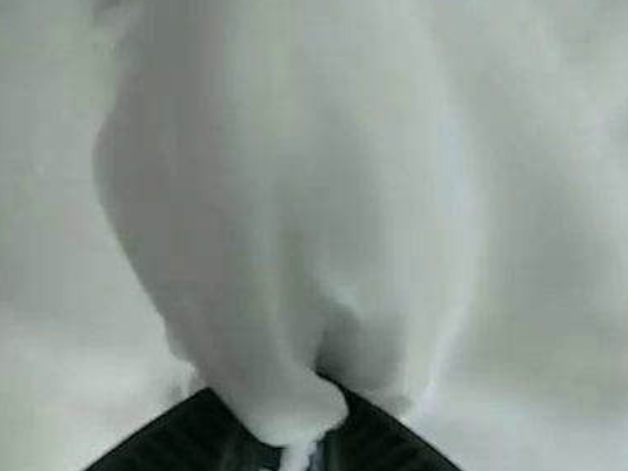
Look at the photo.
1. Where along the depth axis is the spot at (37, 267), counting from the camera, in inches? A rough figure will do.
about 4 in
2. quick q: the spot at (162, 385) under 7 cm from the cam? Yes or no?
no
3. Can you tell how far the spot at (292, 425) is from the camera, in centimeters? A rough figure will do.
about 12 cm
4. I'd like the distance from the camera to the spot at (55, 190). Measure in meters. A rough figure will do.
about 0.10 m
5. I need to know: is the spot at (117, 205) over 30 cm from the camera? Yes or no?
no
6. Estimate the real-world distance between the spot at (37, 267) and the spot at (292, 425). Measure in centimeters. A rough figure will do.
about 5 cm
